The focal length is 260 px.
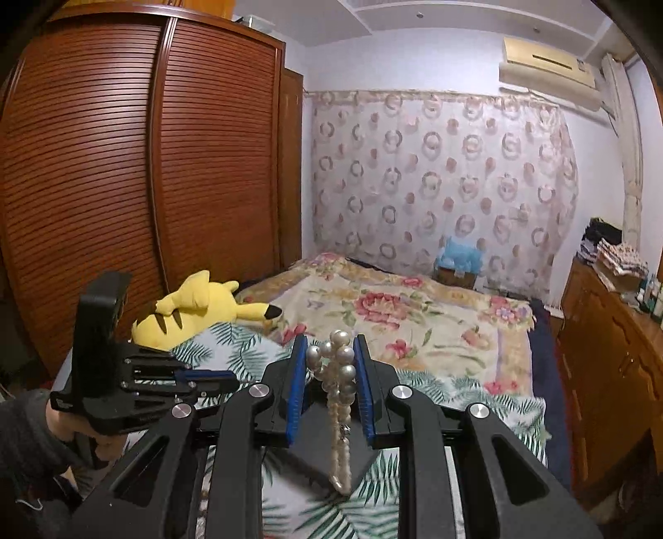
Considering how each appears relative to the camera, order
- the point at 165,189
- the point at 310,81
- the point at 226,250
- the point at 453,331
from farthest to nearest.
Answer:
the point at 310,81
the point at 226,250
the point at 453,331
the point at 165,189

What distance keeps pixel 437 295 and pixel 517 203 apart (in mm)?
1076

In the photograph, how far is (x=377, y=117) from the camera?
177.6 centimetres

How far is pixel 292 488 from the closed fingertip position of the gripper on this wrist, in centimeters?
23.8

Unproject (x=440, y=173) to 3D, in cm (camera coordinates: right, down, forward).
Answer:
(84.9, -81.9, 171.3)

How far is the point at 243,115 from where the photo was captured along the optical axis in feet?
3.299

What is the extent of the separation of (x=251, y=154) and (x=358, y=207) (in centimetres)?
120.5

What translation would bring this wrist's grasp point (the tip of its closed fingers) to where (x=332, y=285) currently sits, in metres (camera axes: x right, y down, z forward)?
(0.011, -0.008, 1.233)

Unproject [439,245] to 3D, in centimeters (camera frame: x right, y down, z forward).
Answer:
(88.5, -27.5, 191.9)

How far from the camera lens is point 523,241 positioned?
4.951 ft

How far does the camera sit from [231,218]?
45.24 inches

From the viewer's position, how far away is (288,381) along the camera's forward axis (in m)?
0.083

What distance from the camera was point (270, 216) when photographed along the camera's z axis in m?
1.384

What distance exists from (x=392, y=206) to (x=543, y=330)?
4.870 ft

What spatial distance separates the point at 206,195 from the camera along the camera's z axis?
988 millimetres

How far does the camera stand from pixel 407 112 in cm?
164.4

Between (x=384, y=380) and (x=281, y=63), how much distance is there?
64.11 inches

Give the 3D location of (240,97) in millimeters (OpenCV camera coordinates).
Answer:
(-435, -882, 946)

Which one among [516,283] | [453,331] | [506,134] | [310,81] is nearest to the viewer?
[453,331]

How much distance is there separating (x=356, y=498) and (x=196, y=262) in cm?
107.8

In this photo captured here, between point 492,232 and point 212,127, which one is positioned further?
point 492,232

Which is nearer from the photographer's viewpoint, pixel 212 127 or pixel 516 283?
pixel 212 127

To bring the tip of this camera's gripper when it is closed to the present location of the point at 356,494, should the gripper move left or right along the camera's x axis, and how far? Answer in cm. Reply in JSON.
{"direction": "right", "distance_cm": 3.0}

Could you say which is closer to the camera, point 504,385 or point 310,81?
point 504,385

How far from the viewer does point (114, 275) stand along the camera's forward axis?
149 millimetres

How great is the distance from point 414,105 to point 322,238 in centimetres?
150.2

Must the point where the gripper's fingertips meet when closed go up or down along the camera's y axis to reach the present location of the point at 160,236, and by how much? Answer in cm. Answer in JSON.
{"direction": "up", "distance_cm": 20.9}
